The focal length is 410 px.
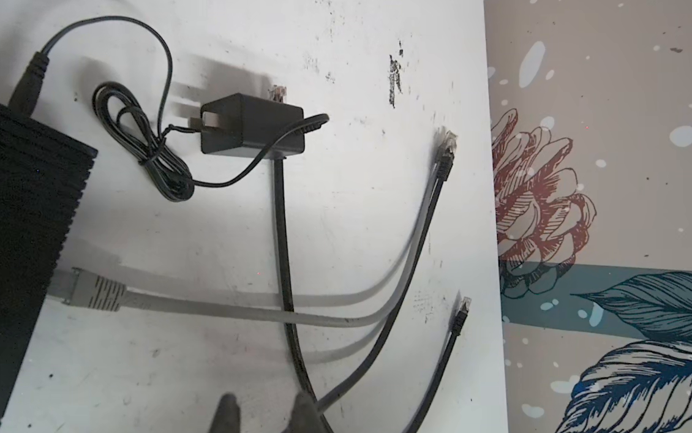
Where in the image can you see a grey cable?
(217, 310)

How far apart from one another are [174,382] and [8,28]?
0.542ft

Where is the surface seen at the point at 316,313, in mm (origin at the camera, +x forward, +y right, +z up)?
(295, -23, -62)

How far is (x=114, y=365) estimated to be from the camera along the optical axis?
0.567 ft

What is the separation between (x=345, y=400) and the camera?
32.1 cm

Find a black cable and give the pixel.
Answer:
(389, 313)

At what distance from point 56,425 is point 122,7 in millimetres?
174

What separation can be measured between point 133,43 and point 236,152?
7.1 cm

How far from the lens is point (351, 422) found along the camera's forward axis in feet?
1.071

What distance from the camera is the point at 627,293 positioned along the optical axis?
0.624 metres

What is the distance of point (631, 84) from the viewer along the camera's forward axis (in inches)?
24.28

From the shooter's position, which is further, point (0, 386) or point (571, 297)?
point (571, 297)

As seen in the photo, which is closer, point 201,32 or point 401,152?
point 201,32

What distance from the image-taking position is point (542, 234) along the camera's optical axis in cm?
67.6

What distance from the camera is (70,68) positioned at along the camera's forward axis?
0.154m

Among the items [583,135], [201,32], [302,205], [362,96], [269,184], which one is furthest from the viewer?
[583,135]

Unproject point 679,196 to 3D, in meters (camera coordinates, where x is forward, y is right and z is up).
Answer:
(0.595, 0.393, 0.028)

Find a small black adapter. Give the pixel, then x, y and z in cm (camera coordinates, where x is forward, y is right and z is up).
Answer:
(250, 122), at (19.8, -4.8, 4.4)

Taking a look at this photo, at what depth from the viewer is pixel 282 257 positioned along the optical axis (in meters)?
0.259

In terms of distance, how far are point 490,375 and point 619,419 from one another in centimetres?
17.6
